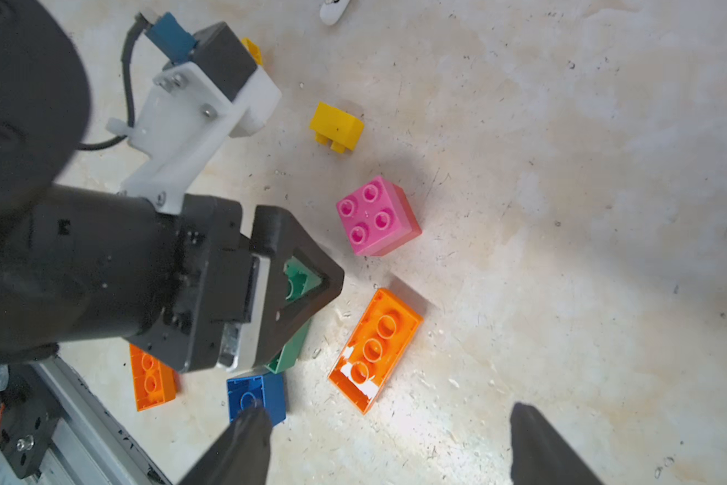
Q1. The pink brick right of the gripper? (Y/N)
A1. N

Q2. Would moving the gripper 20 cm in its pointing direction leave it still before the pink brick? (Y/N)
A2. N

